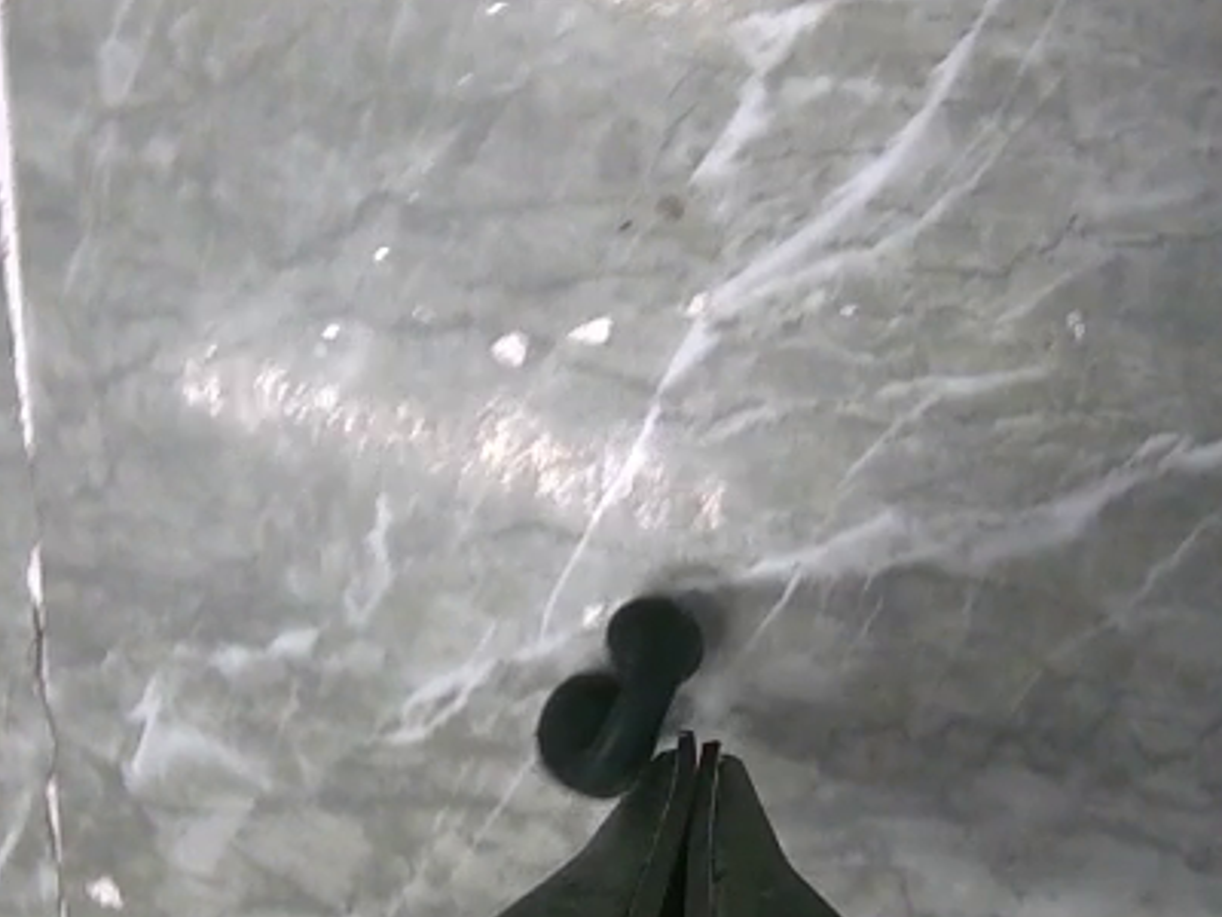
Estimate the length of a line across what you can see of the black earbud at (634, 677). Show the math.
Real size ~ 3.0 cm
Edges: (563, 784), (683, 604)
Apparent size = sqrt((683 - 563)**2 + (784 - 604)**2) = 216 px
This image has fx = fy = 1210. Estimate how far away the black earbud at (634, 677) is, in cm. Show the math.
Distance = focal length * real size / apparent size = 1210 * 3.0 / 216 = 16.8 cm
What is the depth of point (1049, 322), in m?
0.134
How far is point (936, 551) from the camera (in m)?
0.147
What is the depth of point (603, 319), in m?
0.144
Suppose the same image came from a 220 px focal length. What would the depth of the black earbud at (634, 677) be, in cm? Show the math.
Distance = focal length * real size / apparent size = 220 * 3.0 / 216 = 3.1 cm
